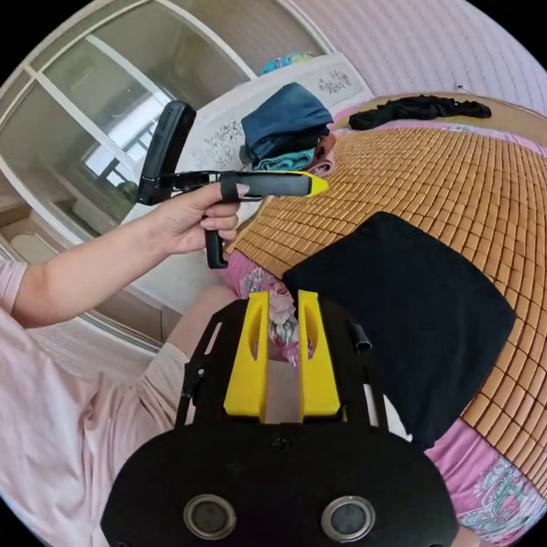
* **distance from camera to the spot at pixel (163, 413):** 26.0cm.
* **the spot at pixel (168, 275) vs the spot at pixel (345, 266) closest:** The spot at pixel (345, 266).
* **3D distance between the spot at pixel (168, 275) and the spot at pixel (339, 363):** 149.5cm.
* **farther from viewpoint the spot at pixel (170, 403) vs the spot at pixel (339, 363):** The spot at pixel (170, 403).
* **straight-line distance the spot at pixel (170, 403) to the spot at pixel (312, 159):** 83.2cm.
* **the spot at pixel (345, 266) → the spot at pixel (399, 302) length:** 11.4cm.
